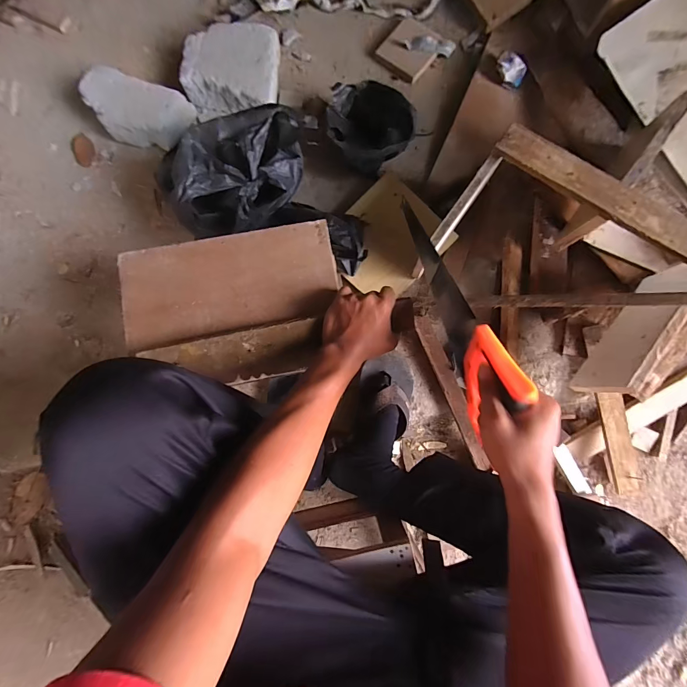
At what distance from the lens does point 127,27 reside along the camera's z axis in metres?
0.810

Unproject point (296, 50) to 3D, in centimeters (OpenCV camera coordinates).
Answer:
(-10.9, -68.6, 78.2)

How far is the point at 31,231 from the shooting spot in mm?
739

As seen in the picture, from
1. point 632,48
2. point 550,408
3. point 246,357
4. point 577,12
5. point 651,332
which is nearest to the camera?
point 550,408

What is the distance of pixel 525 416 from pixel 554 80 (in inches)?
31.89

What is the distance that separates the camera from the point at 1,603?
684 mm

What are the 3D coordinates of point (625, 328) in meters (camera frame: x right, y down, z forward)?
(0.502, -0.026, 0.597)

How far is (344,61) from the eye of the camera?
0.779 m

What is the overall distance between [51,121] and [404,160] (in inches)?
32.18

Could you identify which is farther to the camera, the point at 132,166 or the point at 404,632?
the point at 132,166

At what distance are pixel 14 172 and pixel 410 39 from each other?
3.127 ft

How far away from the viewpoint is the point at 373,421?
0.633m

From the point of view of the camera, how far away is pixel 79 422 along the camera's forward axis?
0.245 metres

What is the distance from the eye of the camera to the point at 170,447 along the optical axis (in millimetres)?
276

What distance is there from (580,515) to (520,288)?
1.371 ft

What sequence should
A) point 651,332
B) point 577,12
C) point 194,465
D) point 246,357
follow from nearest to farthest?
point 194,465
point 246,357
point 651,332
point 577,12

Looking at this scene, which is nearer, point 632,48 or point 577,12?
point 632,48

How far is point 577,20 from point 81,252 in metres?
1.219

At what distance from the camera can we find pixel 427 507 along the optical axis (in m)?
0.536

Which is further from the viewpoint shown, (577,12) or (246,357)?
(577,12)

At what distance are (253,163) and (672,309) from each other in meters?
0.722

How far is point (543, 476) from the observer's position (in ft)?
1.030

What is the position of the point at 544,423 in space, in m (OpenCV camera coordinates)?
(0.193, 0.077, 0.320)
